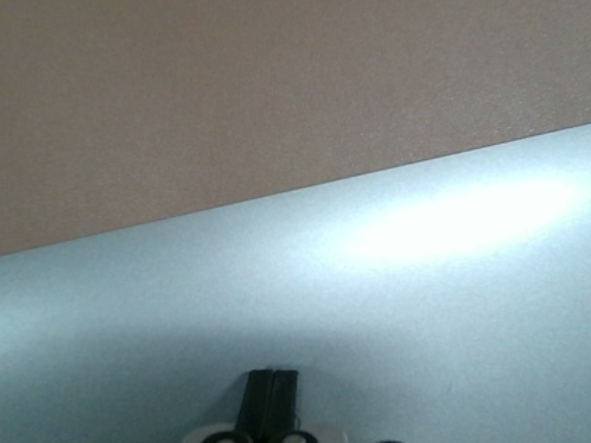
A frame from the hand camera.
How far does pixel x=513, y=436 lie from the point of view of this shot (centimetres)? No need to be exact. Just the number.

16

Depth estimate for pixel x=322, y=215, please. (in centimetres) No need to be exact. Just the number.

17

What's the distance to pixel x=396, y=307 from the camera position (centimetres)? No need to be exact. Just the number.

17

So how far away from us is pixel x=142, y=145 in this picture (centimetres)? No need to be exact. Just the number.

18

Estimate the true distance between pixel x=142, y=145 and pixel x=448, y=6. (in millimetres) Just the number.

117

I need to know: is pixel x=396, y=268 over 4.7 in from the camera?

Yes

